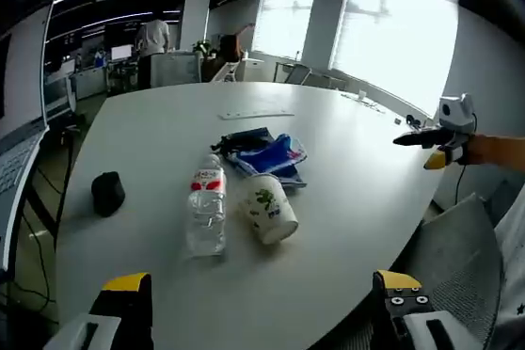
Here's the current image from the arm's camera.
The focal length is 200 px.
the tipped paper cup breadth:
5.7 cm.
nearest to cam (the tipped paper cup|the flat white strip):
The tipped paper cup.
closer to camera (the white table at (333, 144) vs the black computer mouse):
The black computer mouse.
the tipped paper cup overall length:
9.6 cm.
